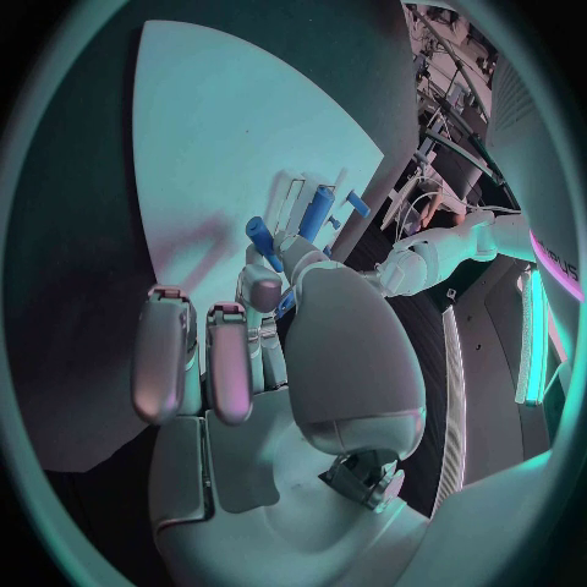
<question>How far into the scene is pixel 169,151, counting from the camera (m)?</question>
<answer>Estimated at 0.059 m.</answer>
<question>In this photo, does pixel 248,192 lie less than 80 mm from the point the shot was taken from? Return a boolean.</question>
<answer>false</answer>
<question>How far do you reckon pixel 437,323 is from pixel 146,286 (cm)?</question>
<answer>Somewhere around 315.2 cm.</answer>
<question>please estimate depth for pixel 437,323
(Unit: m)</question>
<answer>That's 1.998 m.</answer>
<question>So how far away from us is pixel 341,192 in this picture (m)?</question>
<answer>About 0.238 m from the camera.</answer>
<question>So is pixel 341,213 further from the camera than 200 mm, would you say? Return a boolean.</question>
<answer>true</answer>
